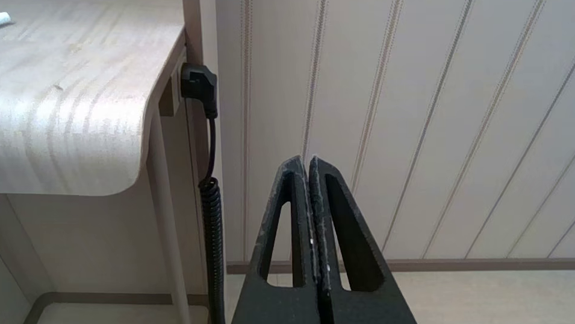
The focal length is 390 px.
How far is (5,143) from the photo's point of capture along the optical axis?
9.35 inches

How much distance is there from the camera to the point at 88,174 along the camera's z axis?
0.24m

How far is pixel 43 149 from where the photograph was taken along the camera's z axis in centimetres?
24.1

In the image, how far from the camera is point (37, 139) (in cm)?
24.0

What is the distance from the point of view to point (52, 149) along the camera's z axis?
9.50 inches

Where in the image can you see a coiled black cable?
(212,205)

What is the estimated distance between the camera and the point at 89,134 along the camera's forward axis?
0.24m

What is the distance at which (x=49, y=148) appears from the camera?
0.24 m
